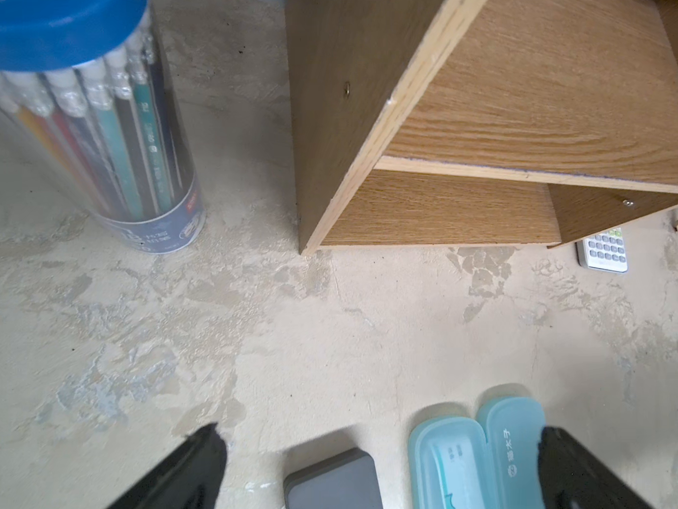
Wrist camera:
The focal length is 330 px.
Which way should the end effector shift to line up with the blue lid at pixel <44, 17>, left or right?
left

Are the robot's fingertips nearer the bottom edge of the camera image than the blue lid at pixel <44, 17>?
yes

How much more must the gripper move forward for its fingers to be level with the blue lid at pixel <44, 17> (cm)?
4

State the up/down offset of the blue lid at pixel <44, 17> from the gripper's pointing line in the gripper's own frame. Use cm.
10 up

